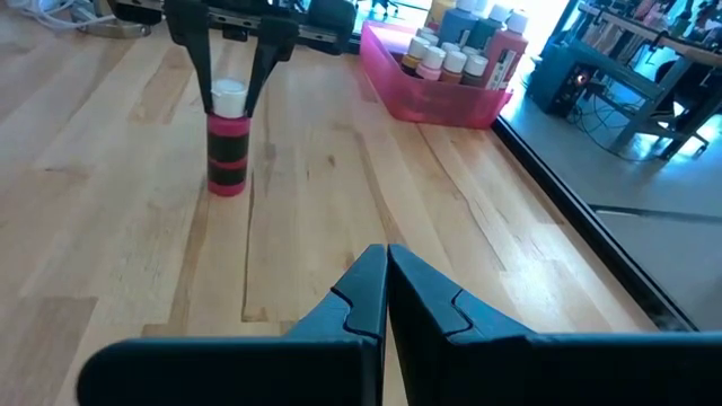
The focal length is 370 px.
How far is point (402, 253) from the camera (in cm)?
9.9
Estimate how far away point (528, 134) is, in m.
2.832
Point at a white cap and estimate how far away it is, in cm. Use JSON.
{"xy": [229, 90], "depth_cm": 27.2}
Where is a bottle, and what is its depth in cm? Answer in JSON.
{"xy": [459, 18], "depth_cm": 53.6}
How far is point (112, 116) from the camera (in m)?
0.377
